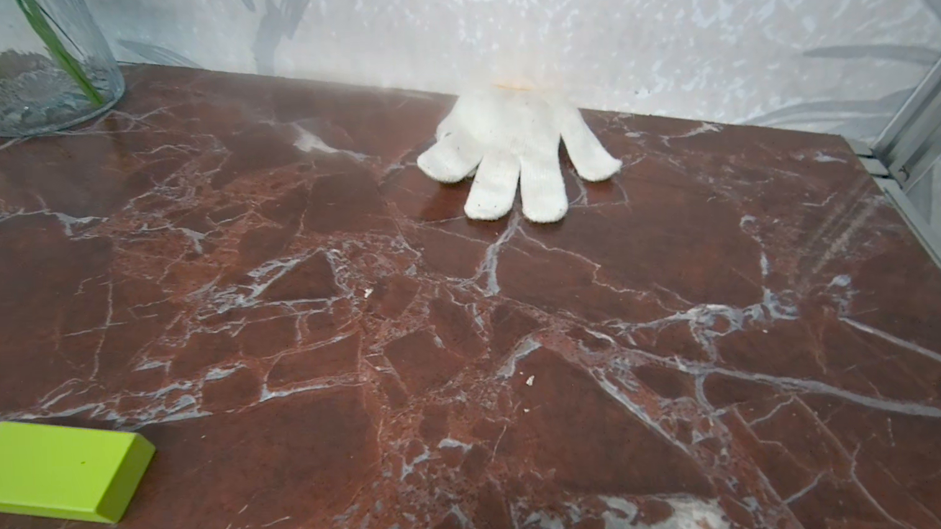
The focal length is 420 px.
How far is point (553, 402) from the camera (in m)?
0.202
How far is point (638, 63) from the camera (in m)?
0.382
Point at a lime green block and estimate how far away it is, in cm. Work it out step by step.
Position in the image: (41, 470)
Edges: (44, 516), (52, 426)
Span in pixels = √((52 − 44)² + (516 − 426)²) = 90 px
Physical span ≈ 3.4 cm
Depth = focal length × physical span ÷ span in pixels = 420 × 3.4 ÷ 90 = 15.9 cm
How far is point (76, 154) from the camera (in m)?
0.322
